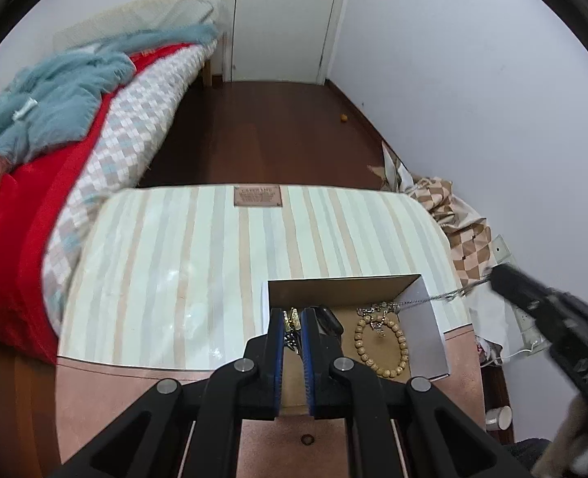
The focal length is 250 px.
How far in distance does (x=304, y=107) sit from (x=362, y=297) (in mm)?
1712

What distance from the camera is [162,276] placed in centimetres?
28.3

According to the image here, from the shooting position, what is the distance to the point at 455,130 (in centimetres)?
82.5

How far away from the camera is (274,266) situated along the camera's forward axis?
31.9 cm

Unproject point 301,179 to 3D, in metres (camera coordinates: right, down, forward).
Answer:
(0.036, -0.276, 1.137)

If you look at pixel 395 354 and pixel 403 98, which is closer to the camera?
pixel 395 354

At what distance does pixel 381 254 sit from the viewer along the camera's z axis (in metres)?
0.357

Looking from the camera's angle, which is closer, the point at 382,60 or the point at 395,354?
the point at 395,354

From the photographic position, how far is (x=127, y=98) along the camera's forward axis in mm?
515

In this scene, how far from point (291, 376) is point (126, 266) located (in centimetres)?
25.4

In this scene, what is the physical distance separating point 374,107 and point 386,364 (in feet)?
5.215

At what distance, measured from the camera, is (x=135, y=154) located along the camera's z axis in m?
0.435

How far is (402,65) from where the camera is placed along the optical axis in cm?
102.9

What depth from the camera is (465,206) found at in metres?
0.752

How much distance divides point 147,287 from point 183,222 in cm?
11.1

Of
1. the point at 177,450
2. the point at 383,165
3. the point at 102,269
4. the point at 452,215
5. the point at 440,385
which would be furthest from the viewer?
the point at 383,165

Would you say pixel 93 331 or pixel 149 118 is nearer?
pixel 93 331

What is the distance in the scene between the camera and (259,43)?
1629 millimetres

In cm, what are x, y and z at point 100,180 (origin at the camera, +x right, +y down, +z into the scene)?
(-35.2, -11.2, 34.7)

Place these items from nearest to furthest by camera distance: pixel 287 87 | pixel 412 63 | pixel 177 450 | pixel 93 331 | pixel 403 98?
pixel 177 450
pixel 93 331
pixel 412 63
pixel 403 98
pixel 287 87

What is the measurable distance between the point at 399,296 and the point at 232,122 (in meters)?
1.435

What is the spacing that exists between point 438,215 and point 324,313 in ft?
2.152

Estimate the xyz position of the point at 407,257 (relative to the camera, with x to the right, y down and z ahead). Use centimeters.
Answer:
(17.7, 2.7, 36.1)
